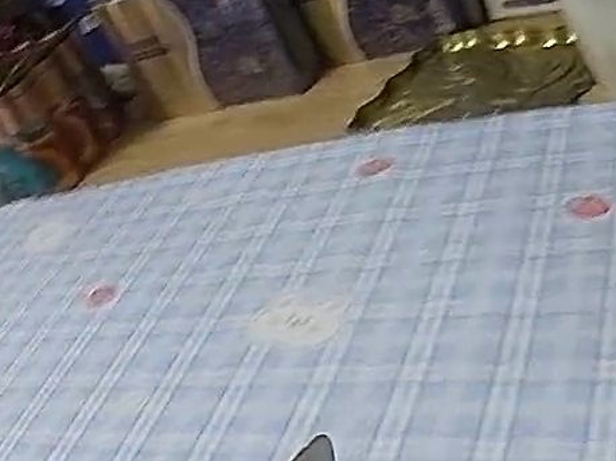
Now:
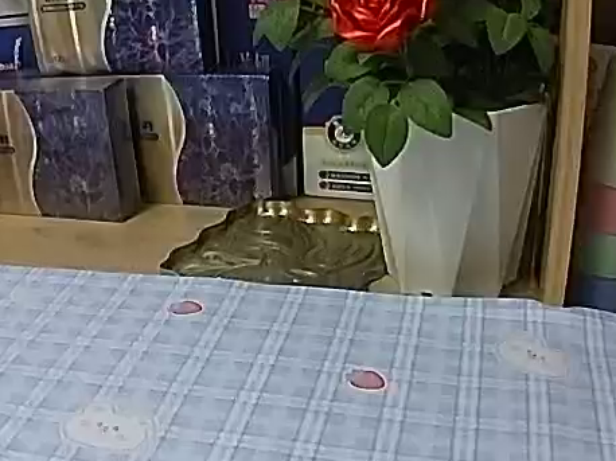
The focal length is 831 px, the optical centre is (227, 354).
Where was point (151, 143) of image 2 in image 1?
[312, 3]
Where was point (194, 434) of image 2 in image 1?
[396, 309]
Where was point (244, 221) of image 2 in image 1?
[431, 61]
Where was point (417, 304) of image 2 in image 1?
out of view
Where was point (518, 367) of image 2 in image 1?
out of view
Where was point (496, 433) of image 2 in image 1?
out of view
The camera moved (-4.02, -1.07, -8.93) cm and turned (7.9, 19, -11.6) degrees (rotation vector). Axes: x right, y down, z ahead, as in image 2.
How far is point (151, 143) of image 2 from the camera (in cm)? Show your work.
Match in image 1: (312, 3)
Lens distortion: too large to triangulate
Depth ≈ 95.0 cm
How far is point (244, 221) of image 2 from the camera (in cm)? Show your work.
Match in image 1: (431, 61)
Lens distortion: too large to triangulate
Depth ≈ 93.4 cm
